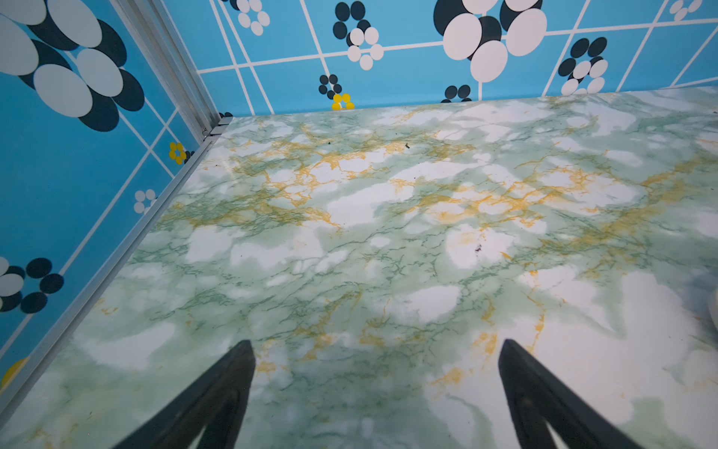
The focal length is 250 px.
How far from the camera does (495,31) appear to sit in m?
0.366

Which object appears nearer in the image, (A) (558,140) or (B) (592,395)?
(B) (592,395)

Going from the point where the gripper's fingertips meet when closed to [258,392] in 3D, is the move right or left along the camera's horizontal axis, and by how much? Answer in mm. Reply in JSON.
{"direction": "left", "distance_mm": 73}

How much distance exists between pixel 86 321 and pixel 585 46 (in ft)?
2.132

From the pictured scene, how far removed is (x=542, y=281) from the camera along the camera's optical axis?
0.193m

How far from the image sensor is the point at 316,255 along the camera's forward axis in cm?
22.3

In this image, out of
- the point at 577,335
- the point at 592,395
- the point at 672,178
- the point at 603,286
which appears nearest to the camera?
the point at 592,395

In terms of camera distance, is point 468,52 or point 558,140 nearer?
point 558,140

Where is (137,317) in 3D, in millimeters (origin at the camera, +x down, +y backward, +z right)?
(80, -196, -186)

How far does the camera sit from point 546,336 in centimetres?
16.8

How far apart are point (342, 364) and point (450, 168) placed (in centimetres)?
21.4

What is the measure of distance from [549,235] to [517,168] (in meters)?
0.087

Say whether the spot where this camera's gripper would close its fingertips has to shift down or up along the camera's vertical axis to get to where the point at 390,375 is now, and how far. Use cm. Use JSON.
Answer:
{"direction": "down", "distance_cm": 4.9}

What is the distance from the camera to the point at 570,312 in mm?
176

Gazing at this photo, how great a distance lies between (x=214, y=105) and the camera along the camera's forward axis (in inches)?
17.11

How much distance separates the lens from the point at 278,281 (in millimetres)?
209

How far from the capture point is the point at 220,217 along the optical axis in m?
0.262

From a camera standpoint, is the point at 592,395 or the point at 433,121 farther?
the point at 433,121

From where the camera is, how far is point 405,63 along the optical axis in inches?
15.48

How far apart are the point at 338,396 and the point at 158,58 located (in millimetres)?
470

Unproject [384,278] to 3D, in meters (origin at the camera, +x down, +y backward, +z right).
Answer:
(0.054, -0.204, 0.009)

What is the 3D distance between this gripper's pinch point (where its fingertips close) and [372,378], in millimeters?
83

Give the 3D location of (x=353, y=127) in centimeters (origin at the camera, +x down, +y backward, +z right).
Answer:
(-10.8, -36.2, -3.0)

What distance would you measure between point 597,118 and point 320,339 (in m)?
0.415

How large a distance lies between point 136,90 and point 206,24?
12.7 centimetres

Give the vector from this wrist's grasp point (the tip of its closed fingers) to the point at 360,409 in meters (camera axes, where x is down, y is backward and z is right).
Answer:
(0.062, -0.056, -0.008)

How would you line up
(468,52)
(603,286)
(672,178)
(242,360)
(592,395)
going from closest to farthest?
(242,360) → (592,395) → (603,286) → (672,178) → (468,52)
